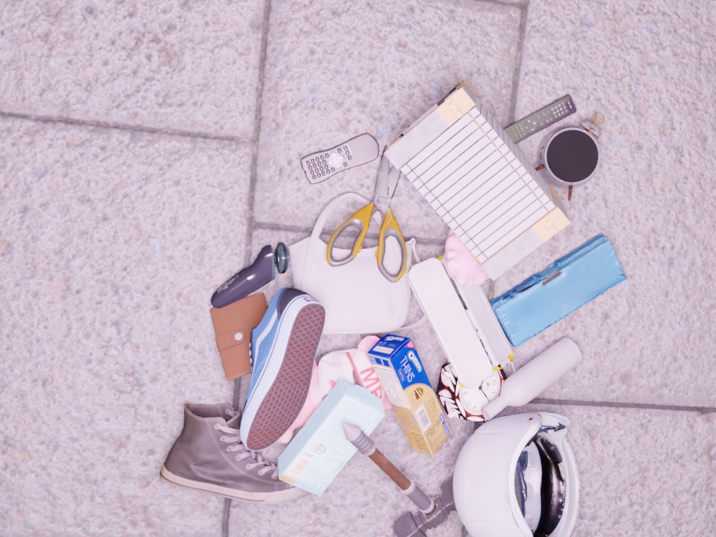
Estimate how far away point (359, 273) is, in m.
1.083
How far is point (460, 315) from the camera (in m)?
1.111
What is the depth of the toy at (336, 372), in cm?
112.7
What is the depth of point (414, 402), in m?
1.102
